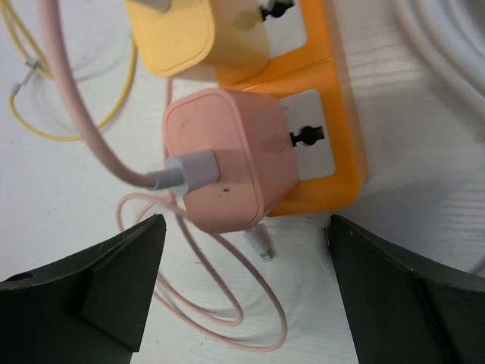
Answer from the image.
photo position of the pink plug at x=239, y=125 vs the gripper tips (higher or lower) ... Higher.
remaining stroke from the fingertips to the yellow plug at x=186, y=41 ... 1.2 centimeters.
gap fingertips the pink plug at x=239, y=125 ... 6.6 centimeters.
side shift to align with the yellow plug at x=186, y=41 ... Left by 1.8 centimeters.
